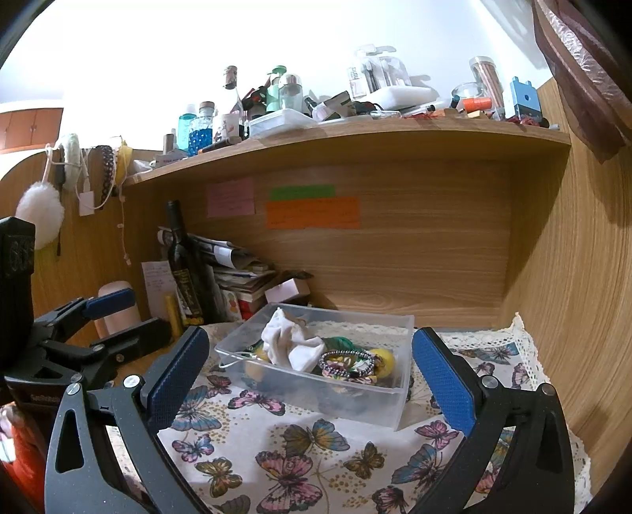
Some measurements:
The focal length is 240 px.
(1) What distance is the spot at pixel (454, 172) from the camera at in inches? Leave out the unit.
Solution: 14.9
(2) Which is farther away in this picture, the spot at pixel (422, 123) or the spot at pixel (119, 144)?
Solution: spot at pixel (119, 144)
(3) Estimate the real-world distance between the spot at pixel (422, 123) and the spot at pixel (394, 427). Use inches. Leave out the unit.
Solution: 13.6
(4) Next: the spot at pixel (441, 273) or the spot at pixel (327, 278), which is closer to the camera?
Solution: spot at pixel (441, 273)
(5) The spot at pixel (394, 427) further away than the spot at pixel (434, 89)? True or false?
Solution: False.
